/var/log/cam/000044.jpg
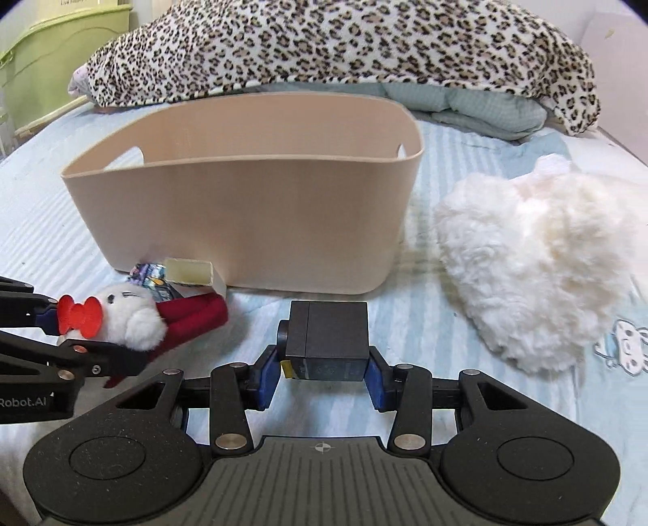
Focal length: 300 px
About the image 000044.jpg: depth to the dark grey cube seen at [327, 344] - 12 cm
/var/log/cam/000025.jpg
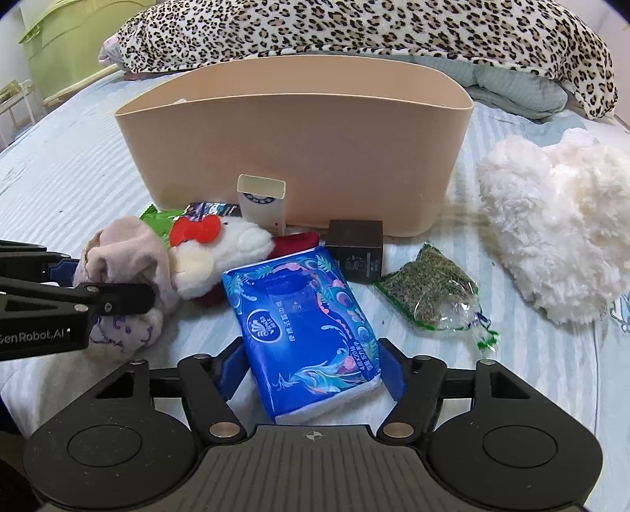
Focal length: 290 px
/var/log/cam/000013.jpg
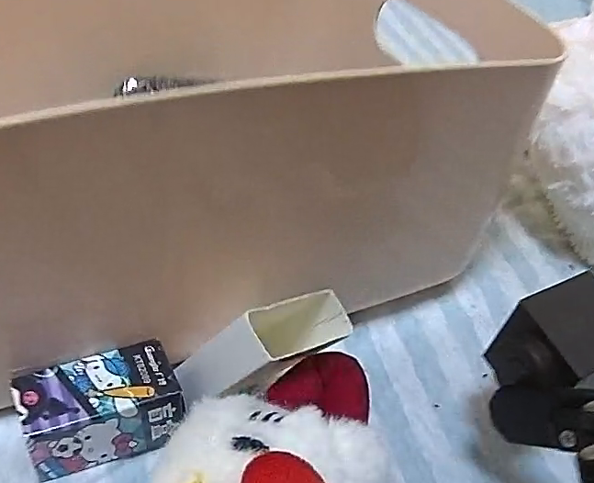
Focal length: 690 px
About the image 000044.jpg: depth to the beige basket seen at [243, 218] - 18 cm
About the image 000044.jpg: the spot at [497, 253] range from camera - 17 cm
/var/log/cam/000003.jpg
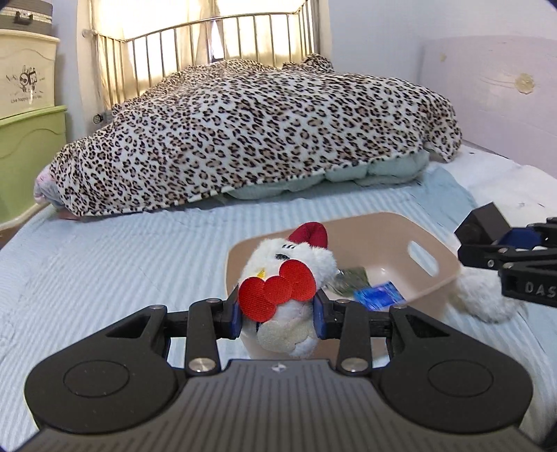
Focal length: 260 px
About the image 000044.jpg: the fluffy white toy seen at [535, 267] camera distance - 16 cm
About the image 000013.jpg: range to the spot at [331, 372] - 20 cm
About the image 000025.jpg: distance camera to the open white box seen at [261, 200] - 18 cm
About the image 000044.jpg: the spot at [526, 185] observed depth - 22 cm
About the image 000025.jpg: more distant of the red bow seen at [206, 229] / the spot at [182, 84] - the spot at [182, 84]
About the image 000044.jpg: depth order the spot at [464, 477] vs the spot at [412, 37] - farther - the spot at [412, 37]
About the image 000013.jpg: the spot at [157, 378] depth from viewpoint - 20 cm
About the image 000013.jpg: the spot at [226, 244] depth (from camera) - 20 cm
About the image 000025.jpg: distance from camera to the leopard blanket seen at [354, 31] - 47 cm
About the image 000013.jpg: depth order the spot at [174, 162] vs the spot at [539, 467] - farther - the spot at [539, 467]
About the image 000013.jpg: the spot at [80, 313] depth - 19 cm
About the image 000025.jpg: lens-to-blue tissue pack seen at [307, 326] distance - 13 cm
